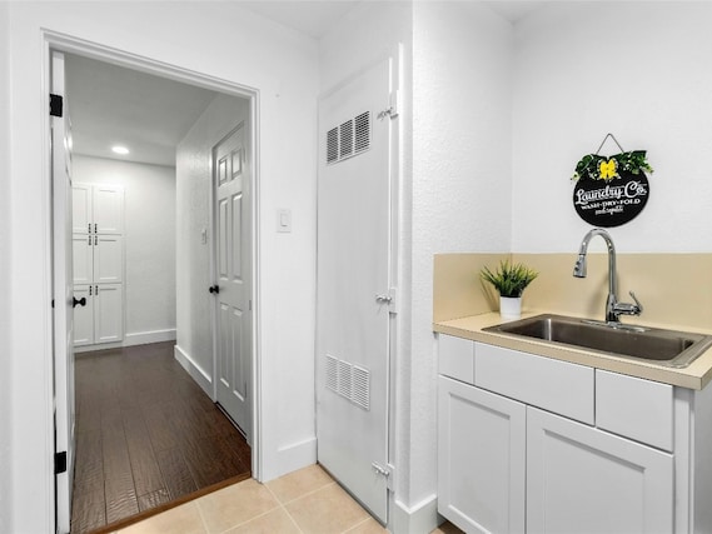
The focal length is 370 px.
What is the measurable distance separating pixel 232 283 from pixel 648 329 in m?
2.44

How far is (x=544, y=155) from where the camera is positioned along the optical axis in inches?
73.6

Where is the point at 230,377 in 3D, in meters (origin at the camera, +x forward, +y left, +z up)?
(2.76, 0.90, -0.80)

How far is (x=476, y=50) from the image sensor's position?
1785mm

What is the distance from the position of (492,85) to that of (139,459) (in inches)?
113

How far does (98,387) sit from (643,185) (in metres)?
4.26

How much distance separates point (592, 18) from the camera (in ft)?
5.49

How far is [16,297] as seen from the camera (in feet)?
4.68

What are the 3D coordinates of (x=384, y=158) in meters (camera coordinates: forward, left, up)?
(1.64, -0.13, 0.48)

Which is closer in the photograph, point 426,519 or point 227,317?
point 426,519

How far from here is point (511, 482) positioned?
4.35 ft

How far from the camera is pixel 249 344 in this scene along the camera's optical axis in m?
2.39

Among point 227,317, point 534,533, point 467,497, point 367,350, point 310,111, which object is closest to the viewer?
point 534,533

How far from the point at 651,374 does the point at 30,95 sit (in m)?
2.26

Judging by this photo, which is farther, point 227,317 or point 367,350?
point 227,317

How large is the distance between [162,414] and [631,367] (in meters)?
2.99

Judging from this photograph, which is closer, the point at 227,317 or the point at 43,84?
the point at 43,84

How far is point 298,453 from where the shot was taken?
2096 millimetres

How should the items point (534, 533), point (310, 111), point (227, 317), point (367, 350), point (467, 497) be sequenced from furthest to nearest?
point (227, 317) → point (310, 111) → point (367, 350) → point (467, 497) → point (534, 533)

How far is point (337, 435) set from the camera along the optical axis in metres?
1.98

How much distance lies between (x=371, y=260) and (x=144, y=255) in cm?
448

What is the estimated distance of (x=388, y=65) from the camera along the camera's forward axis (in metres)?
1.62

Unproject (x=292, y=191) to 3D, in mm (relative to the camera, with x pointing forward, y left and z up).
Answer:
(2060, 346, 411)
